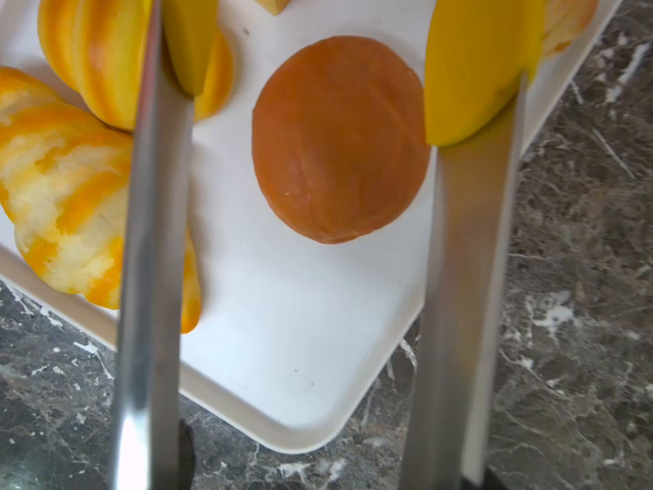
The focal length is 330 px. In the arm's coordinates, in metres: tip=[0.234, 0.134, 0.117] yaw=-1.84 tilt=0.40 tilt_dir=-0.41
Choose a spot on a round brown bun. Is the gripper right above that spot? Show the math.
Round brown bun: pixel (341, 153)
Spot straight below the gripper: (294, 322)
Error right in the picture ≈ 0.020 m
Error up in the picture ≈ 0.086 m
Picture right, in the arm's axes = (cos(yaw), sin(yaw)) = (cos(-1.84), sin(-1.84)) = (-0.266, -0.964)
Picture up, in the arm's axes = (-sin(yaw), cos(yaw)) = (0.964, -0.266)
Move = error right · picture right + error up · picture up = 0.020 · (-0.266, -0.964) + 0.086 · (0.964, -0.266) = (0.078, -0.042) m
Goal = tip + move = (0.234, 0.134) + (0.078, -0.042) = (0.312, 0.092) m
Distance to move = √(0.078² + (-0.042)²) = 0.089 m
Lined up (within 0.02 m)? 0.089 ≥ 0.02, so no
